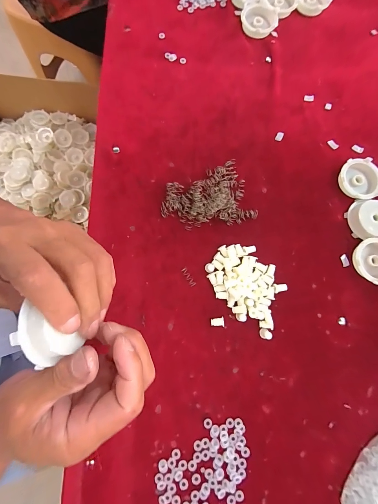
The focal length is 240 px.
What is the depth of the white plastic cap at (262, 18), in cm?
39.3
